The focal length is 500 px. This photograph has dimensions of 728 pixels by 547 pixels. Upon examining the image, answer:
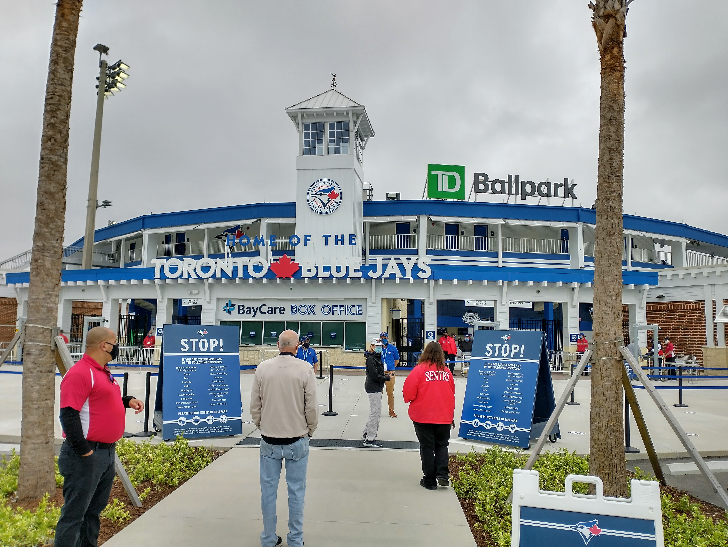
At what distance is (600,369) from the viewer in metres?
5.04

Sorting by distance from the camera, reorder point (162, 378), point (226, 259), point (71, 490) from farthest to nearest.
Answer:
1. point (226, 259)
2. point (162, 378)
3. point (71, 490)

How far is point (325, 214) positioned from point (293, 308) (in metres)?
5.29

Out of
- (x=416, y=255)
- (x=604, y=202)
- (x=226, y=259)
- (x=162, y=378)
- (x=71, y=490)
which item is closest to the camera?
(x=71, y=490)

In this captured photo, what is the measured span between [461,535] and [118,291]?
27751 mm

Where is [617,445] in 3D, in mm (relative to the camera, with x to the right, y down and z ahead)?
(2534, 1725, 4977)

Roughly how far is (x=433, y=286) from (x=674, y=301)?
54.2ft

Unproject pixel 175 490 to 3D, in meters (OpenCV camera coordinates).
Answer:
(-2.25, 2.58, 5.92)

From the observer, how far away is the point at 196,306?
34969 mm

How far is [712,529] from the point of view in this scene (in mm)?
4480

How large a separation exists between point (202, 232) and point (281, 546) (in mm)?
32995

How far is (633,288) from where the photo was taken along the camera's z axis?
25594 mm

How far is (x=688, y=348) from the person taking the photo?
99.7ft

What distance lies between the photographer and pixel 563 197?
3359 centimetres

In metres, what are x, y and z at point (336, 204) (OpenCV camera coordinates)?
(-1.47, -3.66, 26.41)

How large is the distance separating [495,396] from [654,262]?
3277cm

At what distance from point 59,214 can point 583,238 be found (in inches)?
1319

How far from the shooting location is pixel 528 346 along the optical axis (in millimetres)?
8484

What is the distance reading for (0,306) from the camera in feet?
113

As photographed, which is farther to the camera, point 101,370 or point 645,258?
point 645,258

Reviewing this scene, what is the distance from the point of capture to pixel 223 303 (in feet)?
86.2

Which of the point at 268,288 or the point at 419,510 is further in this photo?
the point at 268,288

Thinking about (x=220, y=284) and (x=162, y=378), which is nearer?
(x=162, y=378)
